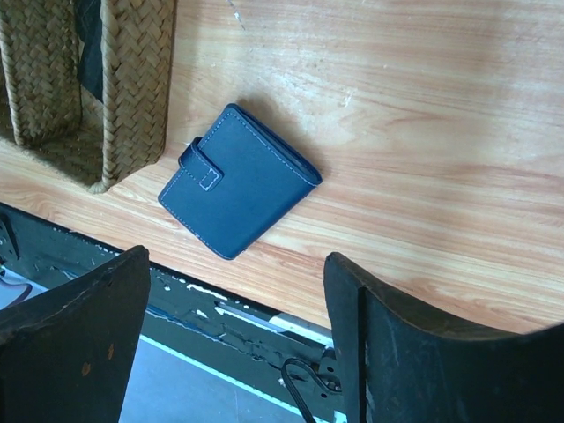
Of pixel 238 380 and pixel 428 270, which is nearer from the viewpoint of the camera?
pixel 428 270

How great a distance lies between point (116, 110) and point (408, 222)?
190 millimetres

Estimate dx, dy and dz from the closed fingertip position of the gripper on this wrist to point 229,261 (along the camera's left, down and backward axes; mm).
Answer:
(28, 26, -177)

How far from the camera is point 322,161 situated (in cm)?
24.4

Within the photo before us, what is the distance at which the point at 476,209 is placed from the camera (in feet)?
0.73

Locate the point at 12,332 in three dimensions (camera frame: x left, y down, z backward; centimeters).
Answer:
(5.1, 2.3, -6.6)

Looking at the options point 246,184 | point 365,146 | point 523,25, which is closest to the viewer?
point 523,25

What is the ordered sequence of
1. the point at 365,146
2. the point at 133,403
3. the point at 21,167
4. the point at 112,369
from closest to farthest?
the point at 112,369
the point at 365,146
the point at 21,167
the point at 133,403

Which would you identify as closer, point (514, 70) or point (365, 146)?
point (514, 70)

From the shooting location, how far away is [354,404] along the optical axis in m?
0.11

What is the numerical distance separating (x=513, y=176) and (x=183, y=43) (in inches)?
8.19

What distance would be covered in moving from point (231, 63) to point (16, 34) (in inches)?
5.35

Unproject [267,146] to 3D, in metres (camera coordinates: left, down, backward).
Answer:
(0.009, -0.039, -0.230)

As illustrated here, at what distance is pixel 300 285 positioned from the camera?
306mm

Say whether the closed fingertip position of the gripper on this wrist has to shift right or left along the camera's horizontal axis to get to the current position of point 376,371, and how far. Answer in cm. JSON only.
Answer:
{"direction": "right", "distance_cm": 4.0}

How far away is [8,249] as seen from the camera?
18.59 inches

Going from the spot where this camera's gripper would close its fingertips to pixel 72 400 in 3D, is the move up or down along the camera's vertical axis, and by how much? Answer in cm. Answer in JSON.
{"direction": "down", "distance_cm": 2.5}

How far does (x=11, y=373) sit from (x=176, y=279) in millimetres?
317

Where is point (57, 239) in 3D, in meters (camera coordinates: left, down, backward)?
(0.265, 0.033, -0.424)

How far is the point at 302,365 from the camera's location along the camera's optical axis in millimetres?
348

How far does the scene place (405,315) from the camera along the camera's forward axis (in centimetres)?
8.3

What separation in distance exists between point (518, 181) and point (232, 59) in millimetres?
176

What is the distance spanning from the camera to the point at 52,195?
15.08 inches

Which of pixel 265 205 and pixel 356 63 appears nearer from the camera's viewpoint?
pixel 356 63

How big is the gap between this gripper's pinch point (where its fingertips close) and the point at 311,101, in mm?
120

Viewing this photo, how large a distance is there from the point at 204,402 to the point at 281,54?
0.43 m

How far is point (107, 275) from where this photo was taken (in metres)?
0.11
